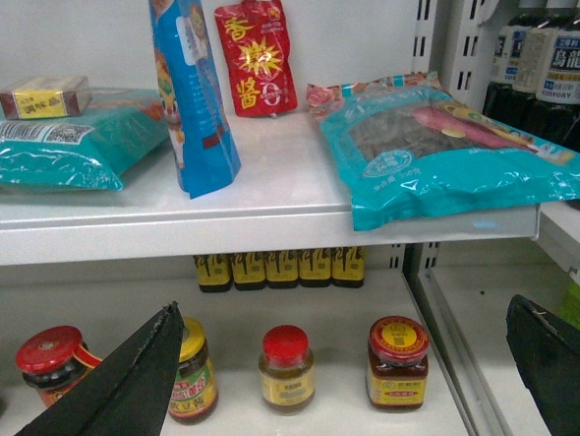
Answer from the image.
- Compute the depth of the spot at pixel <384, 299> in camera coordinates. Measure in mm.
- 694 millimetres
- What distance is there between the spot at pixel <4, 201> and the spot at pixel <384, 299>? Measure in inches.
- 22.1 inches
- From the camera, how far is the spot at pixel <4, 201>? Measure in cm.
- 35.8 centimetres
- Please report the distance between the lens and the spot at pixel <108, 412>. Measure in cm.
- 6.7 centimetres
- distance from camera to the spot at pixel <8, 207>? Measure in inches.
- 13.6 inches
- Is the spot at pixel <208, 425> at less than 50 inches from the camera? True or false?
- true
